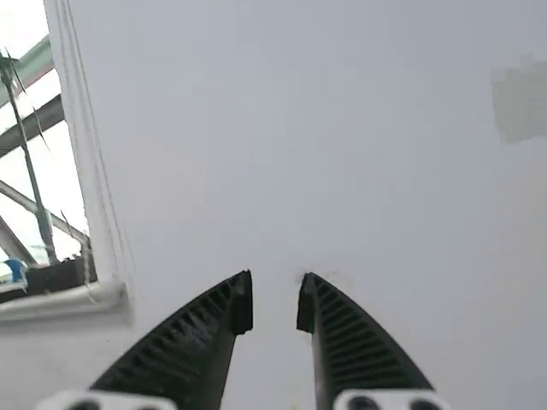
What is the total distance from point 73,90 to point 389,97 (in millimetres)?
472

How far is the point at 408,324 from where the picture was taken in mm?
380

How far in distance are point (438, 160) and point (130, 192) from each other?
0.413 metres

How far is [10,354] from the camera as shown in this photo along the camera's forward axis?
77.9 centimetres

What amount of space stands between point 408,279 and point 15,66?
0.846 meters

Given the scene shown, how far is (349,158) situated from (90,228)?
16.73 inches

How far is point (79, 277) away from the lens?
0.644 metres

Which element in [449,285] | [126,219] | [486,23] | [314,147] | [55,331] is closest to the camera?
[486,23]

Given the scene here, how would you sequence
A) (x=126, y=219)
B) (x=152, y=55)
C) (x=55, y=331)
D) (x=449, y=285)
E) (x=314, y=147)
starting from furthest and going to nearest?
1. (x=55, y=331)
2. (x=126, y=219)
3. (x=152, y=55)
4. (x=314, y=147)
5. (x=449, y=285)

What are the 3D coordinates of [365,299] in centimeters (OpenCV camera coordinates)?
(8.6, 9.7, 39.8)

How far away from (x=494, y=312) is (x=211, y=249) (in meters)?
0.320

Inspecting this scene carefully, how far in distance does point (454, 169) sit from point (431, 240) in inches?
2.68

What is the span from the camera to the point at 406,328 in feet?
1.253

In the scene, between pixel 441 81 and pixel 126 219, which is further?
pixel 126 219

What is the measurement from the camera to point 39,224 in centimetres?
79.5

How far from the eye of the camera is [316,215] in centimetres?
41.3

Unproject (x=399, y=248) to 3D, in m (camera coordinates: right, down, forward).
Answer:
(0.114, 0.042, 0.375)

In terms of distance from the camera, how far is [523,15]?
29.9 cm

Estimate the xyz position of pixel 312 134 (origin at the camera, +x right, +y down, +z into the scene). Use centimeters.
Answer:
(3.2, -7.4, 40.2)

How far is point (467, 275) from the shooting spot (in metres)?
0.349

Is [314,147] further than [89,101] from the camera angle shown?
No

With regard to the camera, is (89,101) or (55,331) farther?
(55,331)

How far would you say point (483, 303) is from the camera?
346 millimetres
